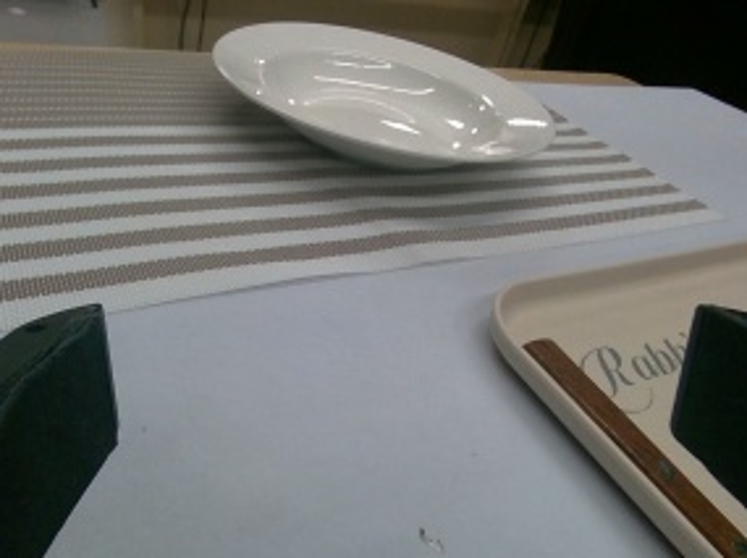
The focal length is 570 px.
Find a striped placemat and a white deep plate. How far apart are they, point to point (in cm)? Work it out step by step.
Striped placemat: pixel (127, 192), depth ≈ 25.8 cm
White deep plate: pixel (381, 98), depth ≈ 39.7 cm
Offset in the image plane ≈ 15.9 cm
Depth offset = 39.7 − 25.8 = 13.9 cm
Straight-line distance = √(offset in the image plane² + depth offset²) = √(15.9² + 13.9²) = 21.1 cm
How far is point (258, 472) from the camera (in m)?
0.164
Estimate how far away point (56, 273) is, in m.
0.209
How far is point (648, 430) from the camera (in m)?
0.204
